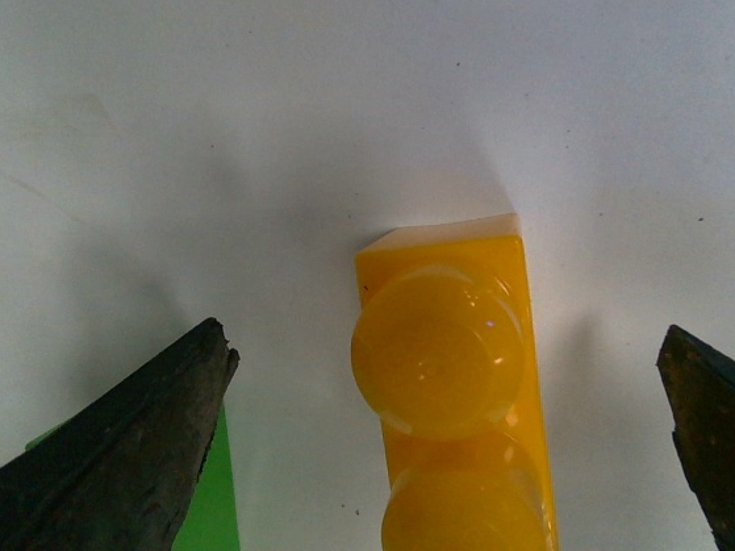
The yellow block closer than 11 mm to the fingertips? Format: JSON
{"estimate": false}
